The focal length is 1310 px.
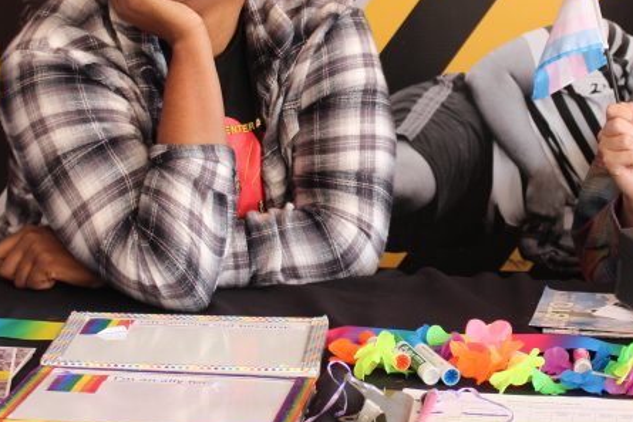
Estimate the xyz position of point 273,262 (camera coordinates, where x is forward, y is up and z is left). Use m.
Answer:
(1.94, -0.07, 0.06)

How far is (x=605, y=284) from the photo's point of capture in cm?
194

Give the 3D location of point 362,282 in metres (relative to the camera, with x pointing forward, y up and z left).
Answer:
(1.96, -0.11, -0.07)

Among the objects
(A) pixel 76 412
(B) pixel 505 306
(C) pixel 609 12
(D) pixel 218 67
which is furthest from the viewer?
(C) pixel 609 12

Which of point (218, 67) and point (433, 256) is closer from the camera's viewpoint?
point (218, 67)

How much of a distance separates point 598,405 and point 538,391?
0.08m

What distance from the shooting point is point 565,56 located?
1927 millimetres

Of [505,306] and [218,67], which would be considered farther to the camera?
[218,67]

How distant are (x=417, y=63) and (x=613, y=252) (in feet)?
2.48

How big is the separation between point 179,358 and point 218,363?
5 centimetres

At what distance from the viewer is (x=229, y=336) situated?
167 cm

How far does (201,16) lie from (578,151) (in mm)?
912

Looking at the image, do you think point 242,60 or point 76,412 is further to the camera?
point 242,60

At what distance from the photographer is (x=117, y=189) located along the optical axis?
193 centimetres

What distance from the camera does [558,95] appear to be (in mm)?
2700

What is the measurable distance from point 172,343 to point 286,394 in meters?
0.23

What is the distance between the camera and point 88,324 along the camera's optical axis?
1711 mm

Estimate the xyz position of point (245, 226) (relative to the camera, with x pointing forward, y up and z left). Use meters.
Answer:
(1.97, -0.02, 0.10)

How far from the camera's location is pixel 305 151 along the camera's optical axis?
6.94 ft

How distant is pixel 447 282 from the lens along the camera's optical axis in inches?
76.4

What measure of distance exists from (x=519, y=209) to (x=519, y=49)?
1.10 ft

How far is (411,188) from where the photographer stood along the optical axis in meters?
2.72

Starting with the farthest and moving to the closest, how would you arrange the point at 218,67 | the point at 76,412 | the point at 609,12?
the point at 609,12
the point at 218,67
the point at 76,412
